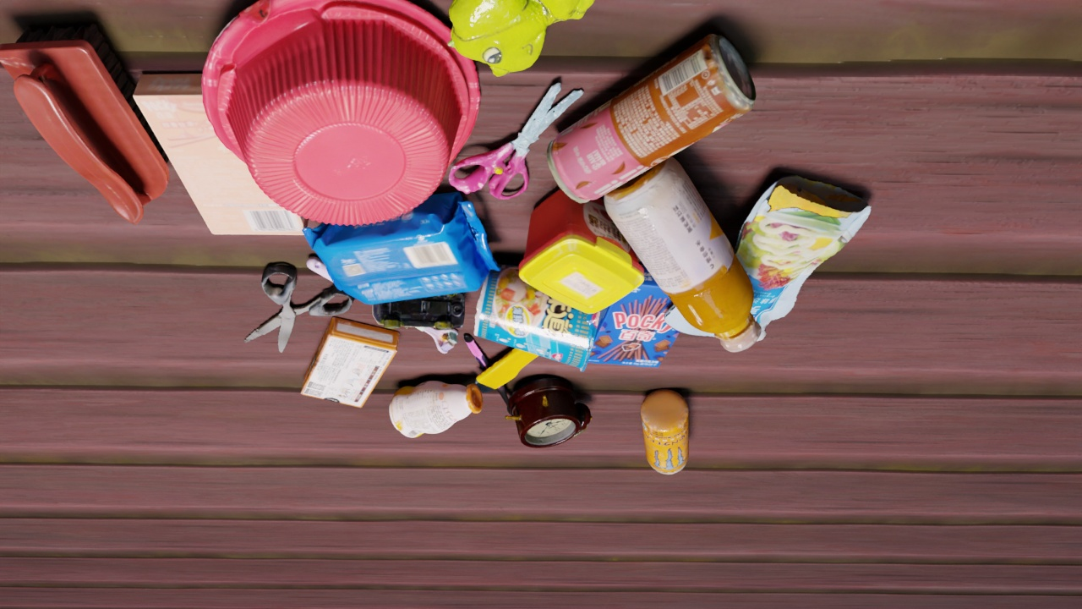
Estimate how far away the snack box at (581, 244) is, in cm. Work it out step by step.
Edges: (529, 226), (643, 281)
Real size across the view: about 10.8 cm
Size in pixels = sqrt((643 - 529)^2 + (281 - 226)^2) = 127 px
Focal length: about 780 px
Distance from the camera = focal length * real size / size in pixels = 780 * 10.8 / 127 = 66.3 cm
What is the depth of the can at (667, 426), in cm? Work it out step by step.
Edges: (665, 389), (665, 474)
Real size across the view: about 11.0 cm
Size in pixels = 474 - 389 = 85 px
Distance from the camera = focal length * real size / size in pixels = 780 * 11.0 / 85 = 100.9 cm
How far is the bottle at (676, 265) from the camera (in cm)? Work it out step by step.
Edges: (636, 177), (750, 347)
Real size across the view: about 16.9 cm
Size in pixels = sqrt((750 - 636)^2 + (347 - 177)^2) = 205 px
Distance from the camera = focal length * real size / size in pixels = 780 * 16.9 / 205 = 64.3 cm
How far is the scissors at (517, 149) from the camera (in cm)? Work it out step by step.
Edges: (460, 191), (583, 90)
Real size across the view: about 12.5 cm
Size in pixels = sqrt((583 - 460)^2 + (191 - 90)^2) = 159 px
Distance from the camera = focal length * real size / size in pixels = 780 * 12.5 / 159 = 61.3 cm
